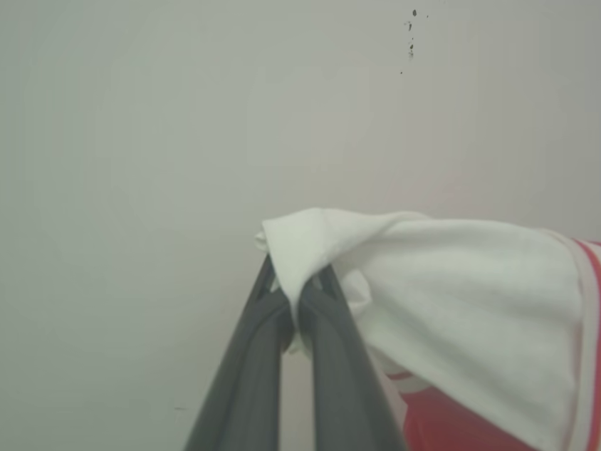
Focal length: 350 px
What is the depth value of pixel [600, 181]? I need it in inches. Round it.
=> 12 in
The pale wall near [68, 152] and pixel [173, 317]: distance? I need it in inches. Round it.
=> 7 in
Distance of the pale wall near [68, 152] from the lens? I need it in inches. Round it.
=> 11 in
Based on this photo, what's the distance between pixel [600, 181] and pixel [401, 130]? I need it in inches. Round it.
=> 8 in
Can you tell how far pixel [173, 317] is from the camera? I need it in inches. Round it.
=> 13 in
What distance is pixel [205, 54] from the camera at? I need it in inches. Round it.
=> 11 in
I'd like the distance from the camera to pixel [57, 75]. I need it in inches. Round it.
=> 11 in
